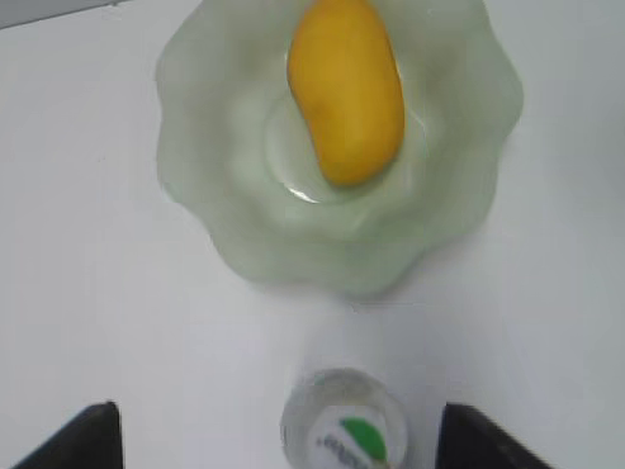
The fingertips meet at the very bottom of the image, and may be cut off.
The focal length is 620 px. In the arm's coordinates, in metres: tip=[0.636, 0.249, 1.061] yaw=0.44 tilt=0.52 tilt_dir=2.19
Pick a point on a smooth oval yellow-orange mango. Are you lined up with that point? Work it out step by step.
Smooth oval yellow-orange mango: pixel (344, 76)
Spot straight below the gripper: (301, 410)
Offset right in the image ≈ 0.019 m
Offset up in the image ≈ 0.181 m
Image right, in the arm's axes = (cos(yaw), sin(yaw)) = (cos(0.44), sin(0.44)) = (0.905, 0.426)
Image up, in the arm's axes = (-sin(yaw), cos(yaw)) = (-0.426, 0.905)
Move = offset right × image right + offset up × image up = 0.019 × (0.905, 0.426) + 0.181 × (-0.426, 0.905) = (-0.060, 0.172) m
New position = tip + move = (0.636, 0.249) + (-0.060, 0.172) = (0.576, 0.421) m
Distance to move = √((-0.060)² + 0.172²) = 0.182 m
Lined up (within 0.02 m)? 0.182 ≥ 0.02, so no
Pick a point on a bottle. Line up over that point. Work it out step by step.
Bottle: pixel (344, 427)
Spot straight below the gripper: (301, 410)
Offset right in the image ≈ 0.016 m
Offset up in the image ≈ -0.005 m
Image right, in the arm's axes = (cos(yaw), sin(yaw)) = (cos(0.44), sin(0.44)) = (0.905, 0.426)
Image up, in the arm's axes = (-sin(yaw), cos(yaw)) = (-0.426, 0.905)
Move = offset right × image right + offset up × image up = 0.016 × (0.905, 0.426) + (-0.005) × (-0.426, 0.905) = (0.017, 0.002) m
New position = tip + move = (0.636, 0.249) + (0.017, 0.002) = (0.653, 0.251) m
Distance to move = √(0.017² + 0.002²) = 0.017 m
Lined up already (within 0.02 m)? 0.017 < 0.02, so yes
